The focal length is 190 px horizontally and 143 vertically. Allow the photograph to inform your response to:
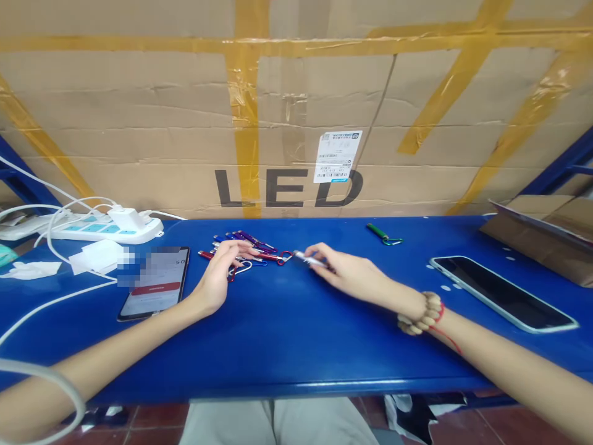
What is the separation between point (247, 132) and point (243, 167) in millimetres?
86

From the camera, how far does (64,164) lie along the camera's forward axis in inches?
12.42

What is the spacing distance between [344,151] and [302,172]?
9.2 cm

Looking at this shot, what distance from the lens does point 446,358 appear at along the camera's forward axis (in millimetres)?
240

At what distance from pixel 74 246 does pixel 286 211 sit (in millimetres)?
484

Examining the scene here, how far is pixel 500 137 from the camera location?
449 mm

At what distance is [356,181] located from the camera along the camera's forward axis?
46.7cm

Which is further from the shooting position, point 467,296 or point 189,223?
point 189,223

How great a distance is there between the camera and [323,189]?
1.544 ft

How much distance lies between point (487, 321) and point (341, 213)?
33.1 cm

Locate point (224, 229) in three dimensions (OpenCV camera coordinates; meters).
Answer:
(-0.191, 0.023, 0.491)

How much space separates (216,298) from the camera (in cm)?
20.8

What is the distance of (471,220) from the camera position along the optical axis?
0.590 m

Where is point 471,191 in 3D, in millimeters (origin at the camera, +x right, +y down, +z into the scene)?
(409, -97, 547)

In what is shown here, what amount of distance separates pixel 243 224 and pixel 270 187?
150 millimetres

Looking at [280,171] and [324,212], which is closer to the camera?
[280,171]

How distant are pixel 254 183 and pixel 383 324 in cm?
38.4

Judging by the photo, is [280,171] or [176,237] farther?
[176,237]

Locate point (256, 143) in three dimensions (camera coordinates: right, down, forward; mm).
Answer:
(-78, -201, 366)

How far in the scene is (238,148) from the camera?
368 mm

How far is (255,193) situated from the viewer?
0.446 m
